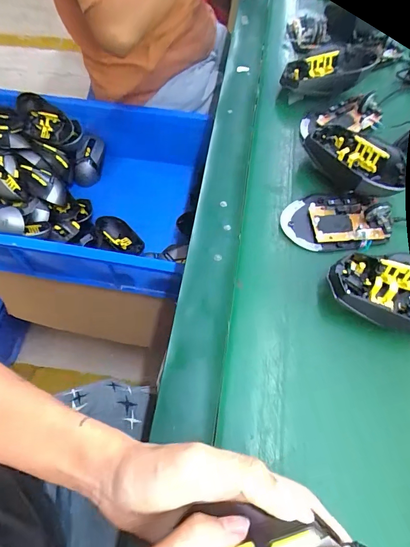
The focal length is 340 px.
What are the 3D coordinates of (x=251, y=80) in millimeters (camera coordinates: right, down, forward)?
(63, -266, 472)

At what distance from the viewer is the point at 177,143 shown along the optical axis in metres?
0.813

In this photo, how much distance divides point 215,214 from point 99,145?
0.541 m

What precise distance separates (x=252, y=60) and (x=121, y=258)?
358 mm

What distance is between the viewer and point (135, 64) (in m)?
0.690

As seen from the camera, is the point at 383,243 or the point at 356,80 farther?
the point at 356,80

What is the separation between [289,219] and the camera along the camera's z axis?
36.4cm

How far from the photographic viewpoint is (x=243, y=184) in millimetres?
383

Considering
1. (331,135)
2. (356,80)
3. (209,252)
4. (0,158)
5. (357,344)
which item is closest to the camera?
(357,344)

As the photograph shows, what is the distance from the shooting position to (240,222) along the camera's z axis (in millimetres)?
363

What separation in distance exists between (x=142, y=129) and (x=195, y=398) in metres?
0.684

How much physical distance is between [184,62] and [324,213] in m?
0.584

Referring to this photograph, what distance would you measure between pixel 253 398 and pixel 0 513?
0.705 ft

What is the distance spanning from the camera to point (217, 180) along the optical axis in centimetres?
38.6

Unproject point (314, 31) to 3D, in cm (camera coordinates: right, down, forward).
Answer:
(15.7, -34.5, 48.9)

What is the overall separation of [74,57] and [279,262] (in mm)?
1780

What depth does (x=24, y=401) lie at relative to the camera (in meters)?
0.245

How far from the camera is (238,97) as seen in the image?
461 mm

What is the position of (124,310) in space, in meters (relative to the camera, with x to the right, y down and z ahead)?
(-0.191, 0.088, 0.814)

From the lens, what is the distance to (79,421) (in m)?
0.235

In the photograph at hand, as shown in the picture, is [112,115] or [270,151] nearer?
[270,151]

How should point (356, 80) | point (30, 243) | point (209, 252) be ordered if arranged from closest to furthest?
point (209, 252), point (356, 80), point (30, 243)

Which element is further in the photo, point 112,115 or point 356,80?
point 112,115
